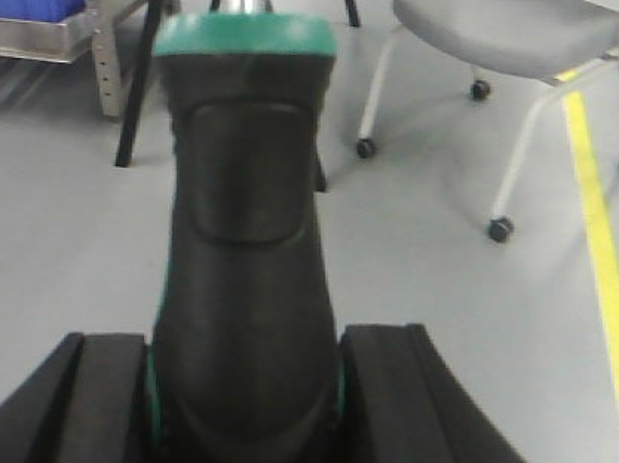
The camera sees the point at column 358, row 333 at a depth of 11 centimetres.
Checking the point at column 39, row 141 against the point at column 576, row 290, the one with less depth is the point at column 576, row 290.
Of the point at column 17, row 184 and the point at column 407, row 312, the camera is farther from the point at column 17, row 184.
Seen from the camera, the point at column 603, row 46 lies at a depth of 169 centimetres.
